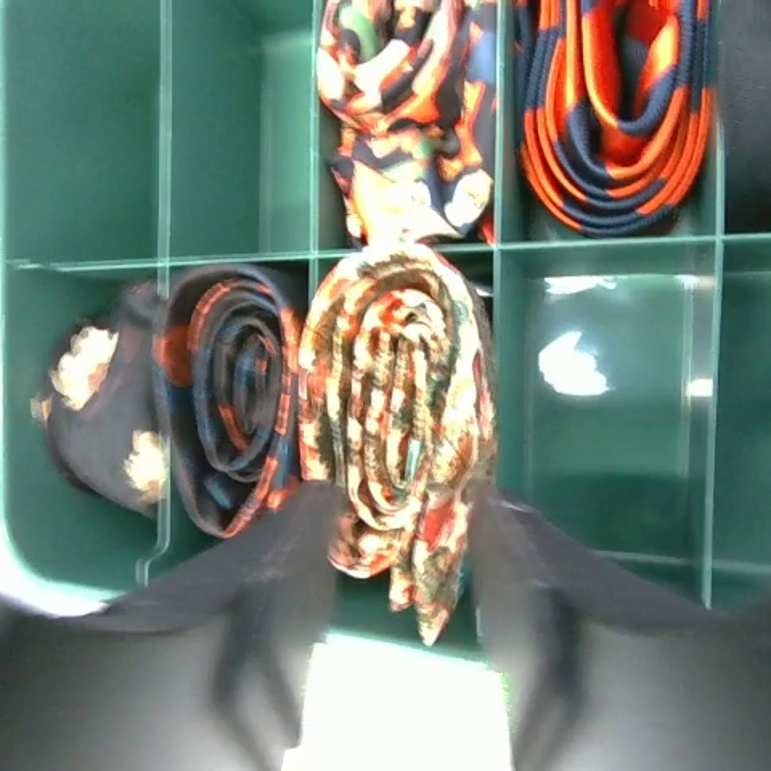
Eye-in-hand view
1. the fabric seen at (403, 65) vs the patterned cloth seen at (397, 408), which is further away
The patterned cloth.
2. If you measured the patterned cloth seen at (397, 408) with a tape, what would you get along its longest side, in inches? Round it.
Probably 4 in.
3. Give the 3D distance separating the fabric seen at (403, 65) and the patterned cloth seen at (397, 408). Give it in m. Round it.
roughly 0.11 m
